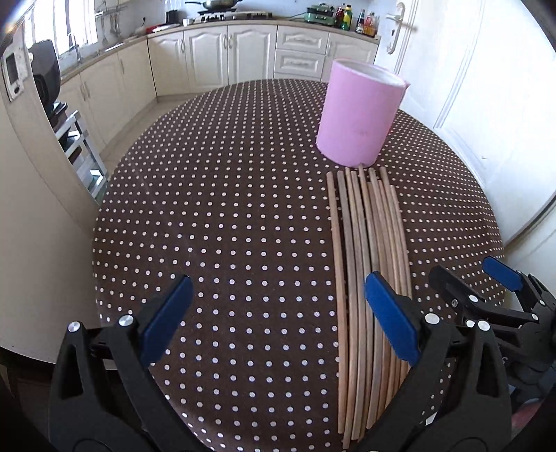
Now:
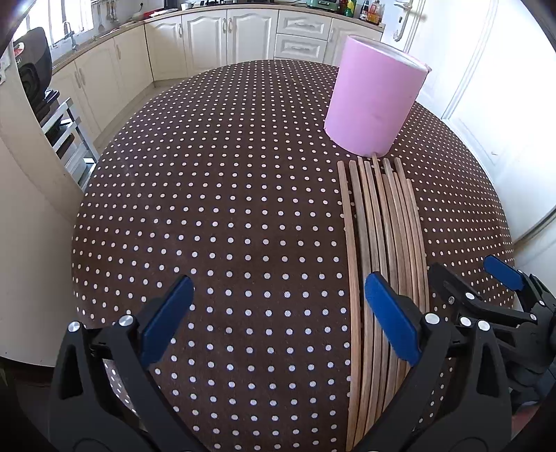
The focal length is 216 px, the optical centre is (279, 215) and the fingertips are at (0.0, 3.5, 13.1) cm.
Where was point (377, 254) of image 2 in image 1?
[360, 250]
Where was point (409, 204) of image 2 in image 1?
[392, 208]
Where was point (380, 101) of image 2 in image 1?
[364, 118]
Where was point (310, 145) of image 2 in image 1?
[303, 159]
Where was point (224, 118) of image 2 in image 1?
[227, 136]
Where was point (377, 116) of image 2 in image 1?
[362, 131]
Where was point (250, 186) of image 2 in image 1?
[250, 195]
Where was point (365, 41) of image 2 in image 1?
[348, 64]
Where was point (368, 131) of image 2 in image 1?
[354, 145]
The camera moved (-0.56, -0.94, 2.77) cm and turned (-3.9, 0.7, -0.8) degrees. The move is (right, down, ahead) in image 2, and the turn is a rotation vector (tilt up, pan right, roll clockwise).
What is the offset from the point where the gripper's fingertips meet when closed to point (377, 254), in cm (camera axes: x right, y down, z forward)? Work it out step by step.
Same point in image 1: (360, 250)
Lens distortion: too large to triangulate
Estimated depth ≈ 14.0 cm
Right of the camera ≈ 6.9 cm
Down from the camera ≈ 2.8 cm
Offset = (right, down, depth) - fingertips = (6.9, 2.8, 14.0) - (0.0, 3.5, 13.1) = (6.9, -0.7, 0.9) cm
If I closed now, would that point be between the fingertips? no
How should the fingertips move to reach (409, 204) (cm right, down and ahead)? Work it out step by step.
Same point in image 1: (392, 208)
Lens distortion: too large to triangulate
Estimated depth ≈ 16.6 cm
Right of the camera ≈ 11.5 cm
Down from the camera ≈ -1.0 cm
Offset = (right, down, depth) - fingertips = (11.5, -1.0, 16.6) - (0.0, 3.5, 13.1) = (11.5, -4.5, 3.5) cm
If I closed now, would that point be between the fingertips? no
